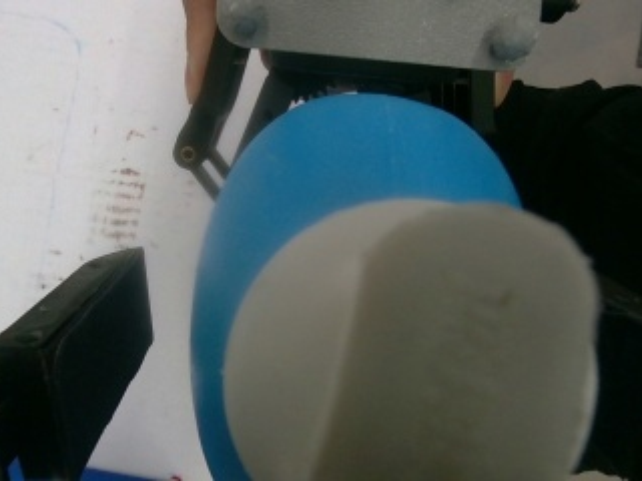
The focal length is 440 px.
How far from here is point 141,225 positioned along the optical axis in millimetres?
370

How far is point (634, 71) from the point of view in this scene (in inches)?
49.68

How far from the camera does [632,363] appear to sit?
7.1 cm

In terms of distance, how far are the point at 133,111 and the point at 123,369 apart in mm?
341

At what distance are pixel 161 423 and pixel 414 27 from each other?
1.218 ft

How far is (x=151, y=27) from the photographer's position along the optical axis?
1.217 ft

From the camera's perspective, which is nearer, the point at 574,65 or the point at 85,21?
the point at 85,21

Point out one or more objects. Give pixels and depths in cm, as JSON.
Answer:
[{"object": "white cap", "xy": [414, 347], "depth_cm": 6.2}]

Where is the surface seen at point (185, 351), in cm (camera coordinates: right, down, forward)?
(-12.0, 9.8, 37.4)

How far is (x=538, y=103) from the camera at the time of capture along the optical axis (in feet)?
1.627

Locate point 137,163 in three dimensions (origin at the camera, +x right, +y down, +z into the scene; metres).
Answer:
(-0.161, -0.068, 0.370)

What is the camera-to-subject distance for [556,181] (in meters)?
0.434

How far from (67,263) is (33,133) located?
11.9 centimetres

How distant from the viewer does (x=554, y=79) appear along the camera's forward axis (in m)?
1.231

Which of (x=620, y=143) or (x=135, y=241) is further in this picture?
(x=620, y=143)

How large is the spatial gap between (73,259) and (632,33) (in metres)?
1.505

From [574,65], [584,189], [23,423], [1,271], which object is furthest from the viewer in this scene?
[574,65]

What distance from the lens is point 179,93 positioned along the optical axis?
37.4 centimetres
